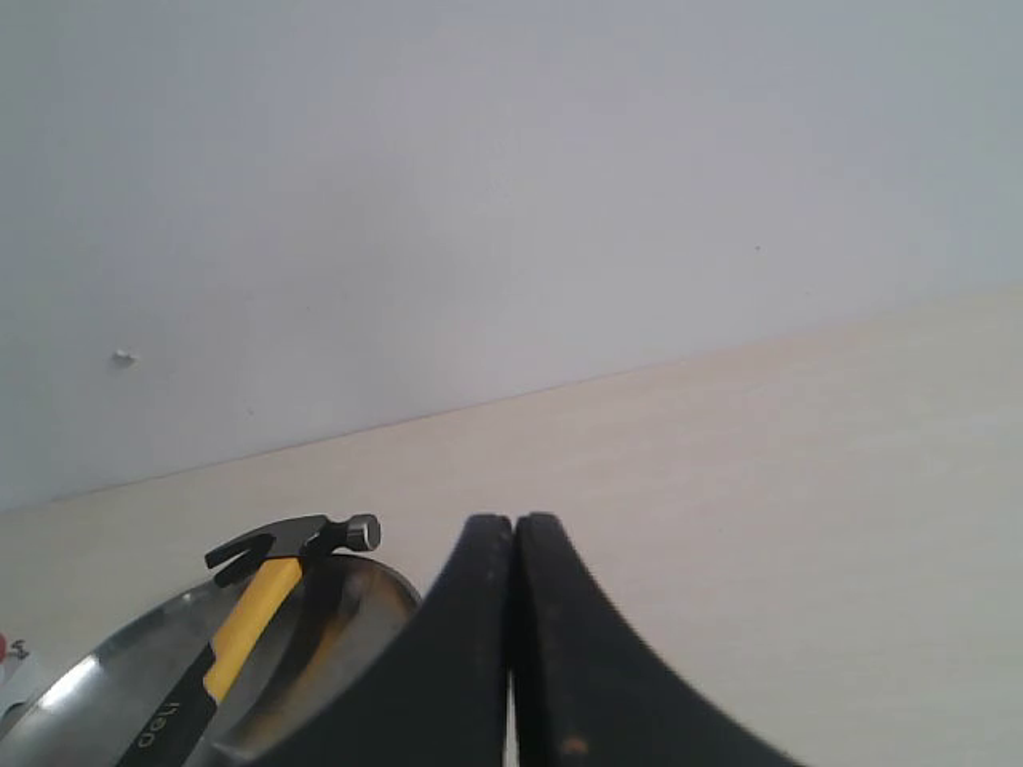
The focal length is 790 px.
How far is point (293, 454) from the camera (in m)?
0.70
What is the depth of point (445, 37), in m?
0.53
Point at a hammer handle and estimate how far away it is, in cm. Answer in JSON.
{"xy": [165, 742], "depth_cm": 36.3}
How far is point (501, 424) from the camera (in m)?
0.64
